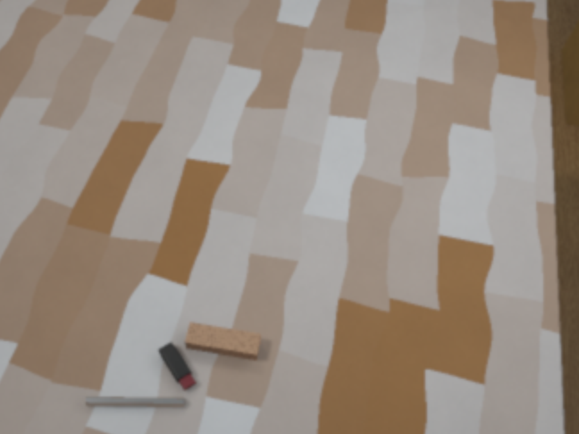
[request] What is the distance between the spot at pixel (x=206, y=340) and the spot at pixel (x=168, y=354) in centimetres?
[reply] 4
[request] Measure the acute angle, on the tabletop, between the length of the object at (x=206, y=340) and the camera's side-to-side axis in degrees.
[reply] 8
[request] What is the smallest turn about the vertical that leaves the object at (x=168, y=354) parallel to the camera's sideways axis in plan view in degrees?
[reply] 54
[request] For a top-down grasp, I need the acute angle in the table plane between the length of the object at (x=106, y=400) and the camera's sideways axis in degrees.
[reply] 2
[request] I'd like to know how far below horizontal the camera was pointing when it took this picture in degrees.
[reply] 54
